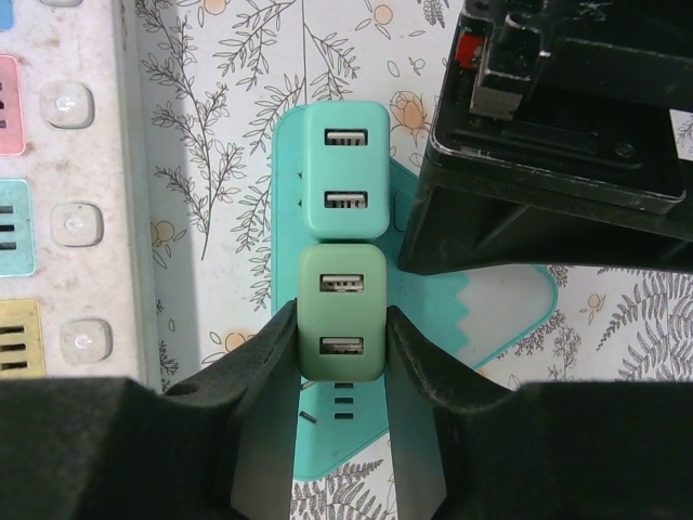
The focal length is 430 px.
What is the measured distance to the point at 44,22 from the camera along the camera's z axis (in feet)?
0.479

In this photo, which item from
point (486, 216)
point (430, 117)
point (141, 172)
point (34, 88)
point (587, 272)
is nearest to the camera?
point (486, 216)

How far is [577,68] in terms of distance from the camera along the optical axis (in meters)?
0.081

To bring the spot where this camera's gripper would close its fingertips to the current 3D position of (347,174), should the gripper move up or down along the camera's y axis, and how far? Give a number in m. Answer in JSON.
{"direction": "up", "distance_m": 0.042}

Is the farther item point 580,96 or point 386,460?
point 386,460

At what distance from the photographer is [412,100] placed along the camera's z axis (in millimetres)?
208

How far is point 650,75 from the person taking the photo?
0.078 metres

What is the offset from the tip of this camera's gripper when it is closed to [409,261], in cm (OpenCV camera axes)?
(2.4, -1.8, 0.5)

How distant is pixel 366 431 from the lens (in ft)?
0.560

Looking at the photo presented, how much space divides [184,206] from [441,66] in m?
0.141

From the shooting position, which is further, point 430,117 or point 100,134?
point 430,117

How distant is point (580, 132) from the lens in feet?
0.294

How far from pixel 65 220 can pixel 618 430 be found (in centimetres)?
17.0

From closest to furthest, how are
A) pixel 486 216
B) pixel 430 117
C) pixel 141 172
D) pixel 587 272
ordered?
pixel 486 216 < pixel 141 172 < pixel 430 117 < pixel 587 272

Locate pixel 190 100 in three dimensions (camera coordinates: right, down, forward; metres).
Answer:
(-0.070, -0.069, 0.186)

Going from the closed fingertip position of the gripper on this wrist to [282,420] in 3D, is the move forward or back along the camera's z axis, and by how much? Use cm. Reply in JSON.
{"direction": "back", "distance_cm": 5.9}

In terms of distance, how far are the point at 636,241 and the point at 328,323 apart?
3.28 inches

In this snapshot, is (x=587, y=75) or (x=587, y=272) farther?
(x=587, y=272)

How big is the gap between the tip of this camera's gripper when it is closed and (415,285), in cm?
3.5

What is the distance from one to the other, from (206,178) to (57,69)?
6.4cm

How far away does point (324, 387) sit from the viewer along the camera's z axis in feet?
0.549

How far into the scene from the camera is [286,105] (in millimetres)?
195

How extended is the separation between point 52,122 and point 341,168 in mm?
107

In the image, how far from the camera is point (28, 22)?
0.145m

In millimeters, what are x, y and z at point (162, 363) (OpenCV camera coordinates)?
(-82, 47, 188)

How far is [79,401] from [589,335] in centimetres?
25.9

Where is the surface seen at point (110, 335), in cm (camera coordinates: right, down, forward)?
(-8.7, 2.8, 15.5)
